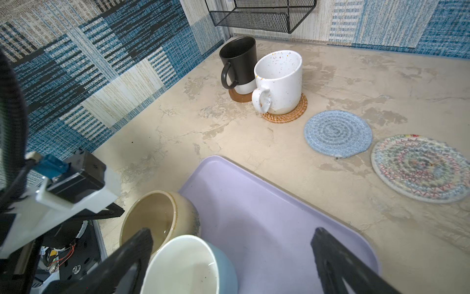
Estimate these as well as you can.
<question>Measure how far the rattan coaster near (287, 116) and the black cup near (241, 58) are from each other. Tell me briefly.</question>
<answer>Estimated: 6.2 inches.</answer>
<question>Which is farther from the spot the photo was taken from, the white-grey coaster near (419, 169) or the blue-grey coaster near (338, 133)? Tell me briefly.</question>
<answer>The blue-grey coaster, by depth.</answer>
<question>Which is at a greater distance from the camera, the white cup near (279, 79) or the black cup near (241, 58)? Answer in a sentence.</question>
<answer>I think the black cup.</answer>
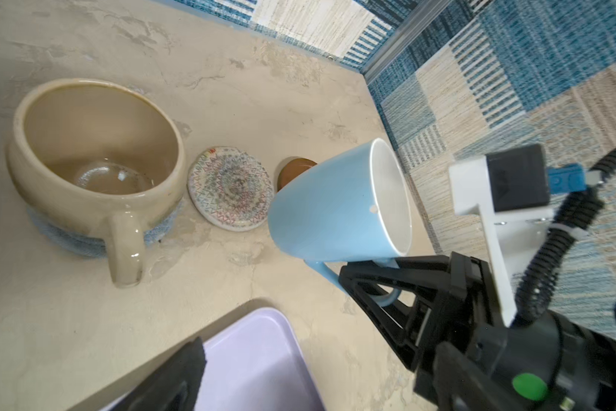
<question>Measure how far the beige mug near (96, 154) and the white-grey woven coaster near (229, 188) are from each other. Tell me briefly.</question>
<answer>Estimated: 4.9 inches.</answer>
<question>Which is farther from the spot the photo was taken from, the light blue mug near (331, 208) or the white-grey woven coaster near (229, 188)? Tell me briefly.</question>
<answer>The white-grey woven coaster, by depth.</answer>
